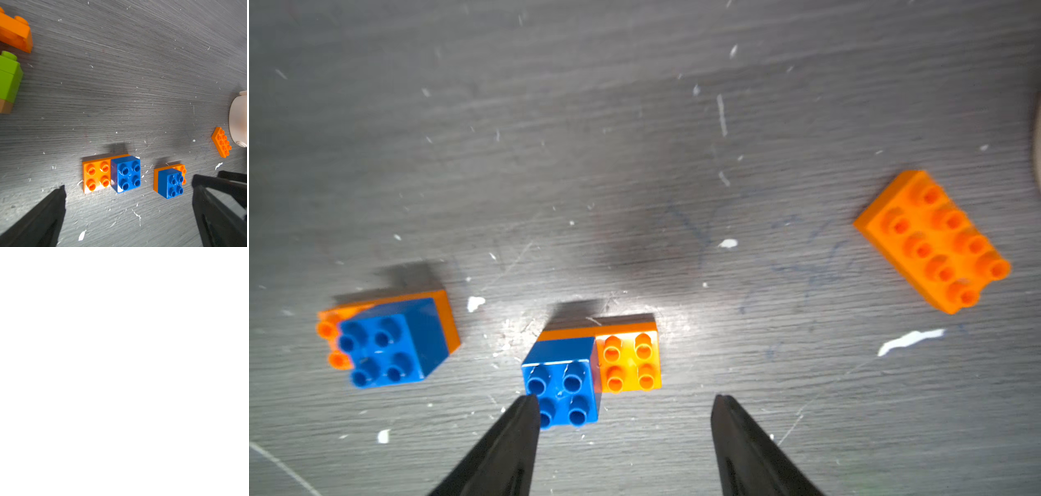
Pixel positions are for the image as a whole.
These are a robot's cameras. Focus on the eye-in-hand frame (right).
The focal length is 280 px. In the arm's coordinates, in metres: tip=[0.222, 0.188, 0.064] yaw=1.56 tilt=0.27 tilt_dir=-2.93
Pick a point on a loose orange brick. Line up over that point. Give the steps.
Loose orange brick: at (933, 242)
Spot straight below the gripper: (641, 344)
Gap right in the picture ~ 0.128 m
Gap up in the picture ~ 0.048 m
Picture right, in the arm's axes = (cos(yaw), sin(yaw)) = (cos(1.56), sin(1.56)) = (0.011, 1.000)
Picture up, in the arm's axes = (-sin(yaw), cos(yaw)) = (-1.000, 0.011)
Move = gap right * picture right + gap up * picture up = 0.128 * (0.011, 1.000) + 0.048 * (-1.000, 0.011) = (-0.047, 0.129) m
New position = tip + move = (0.222, 0.188) + (-0.047, 0.129) = (0.175, 0.317) m
Length of the move = sqrt((-0.047)**2 + 0.129**2) = 0.137 m
Already lined up (within 0.02 m)? 0.137 >= 0.02, so no
